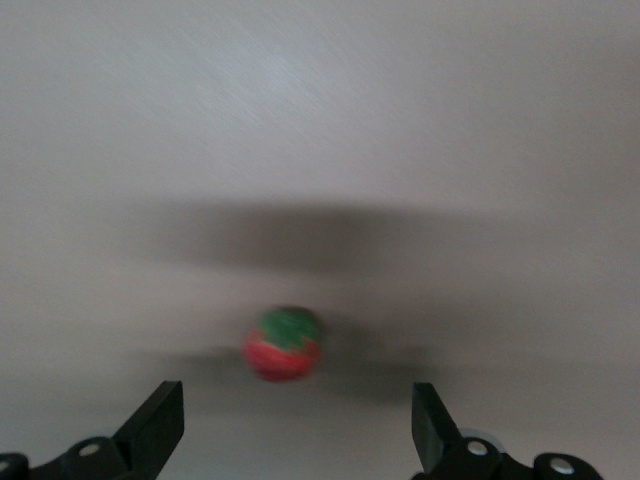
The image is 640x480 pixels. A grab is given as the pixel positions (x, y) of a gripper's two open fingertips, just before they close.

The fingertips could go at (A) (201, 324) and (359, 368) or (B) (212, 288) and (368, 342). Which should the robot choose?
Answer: A

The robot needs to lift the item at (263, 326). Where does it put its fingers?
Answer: [[279, 297], [286, 387]]

